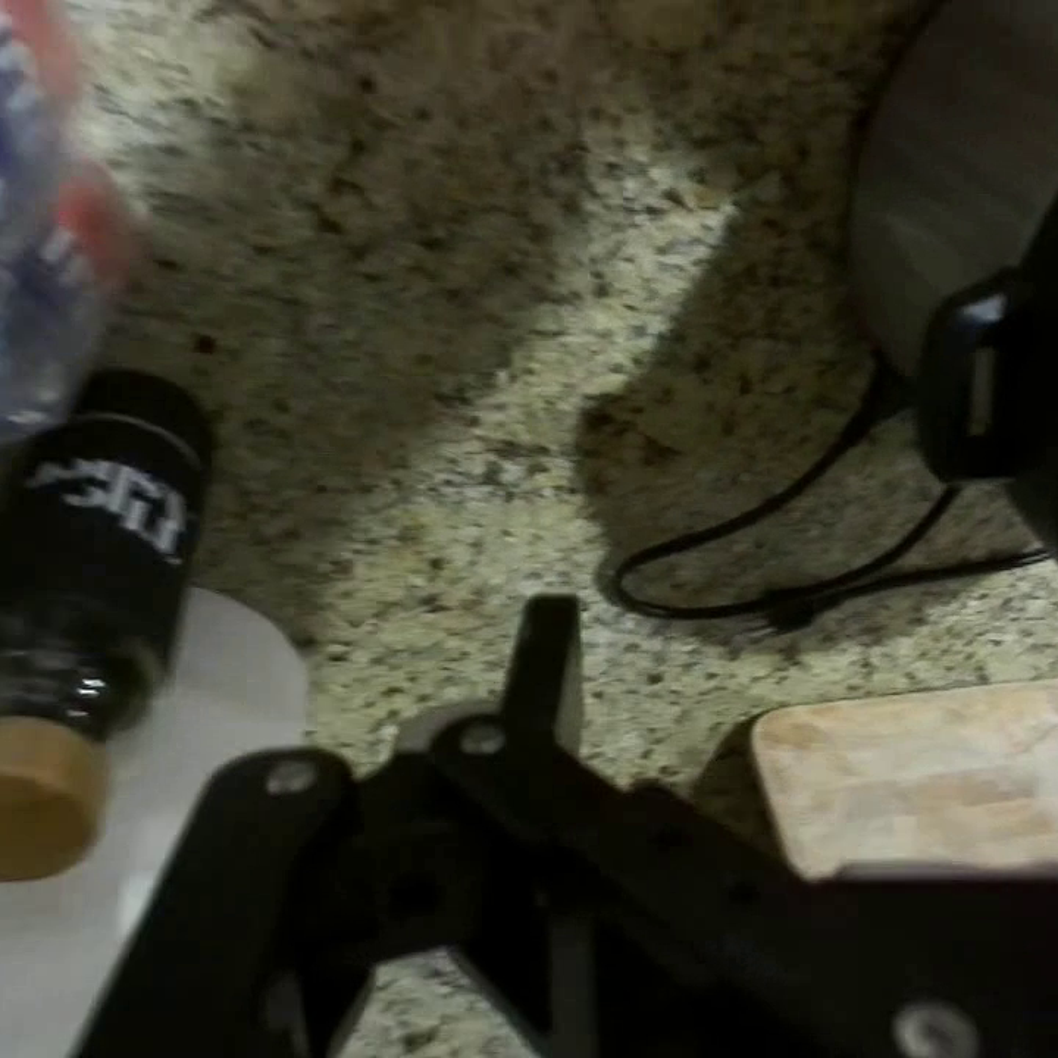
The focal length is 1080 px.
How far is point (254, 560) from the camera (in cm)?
52.4
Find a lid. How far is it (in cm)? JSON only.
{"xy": [6, 798], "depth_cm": 31.1}
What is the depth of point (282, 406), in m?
0.481
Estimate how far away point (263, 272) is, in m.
0.447
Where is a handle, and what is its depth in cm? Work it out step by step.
Location: (967, 453)
Edges: (962, 479), (971, 288)
Apparent size = sqrt((971 - 962)**2 + (479 - 288)**2) = 191 px
Actual size ~ 6.3 cm
Depth = focal length * actual size / apparent size = 1080 * 6.3 / 191 = 35.6 cm
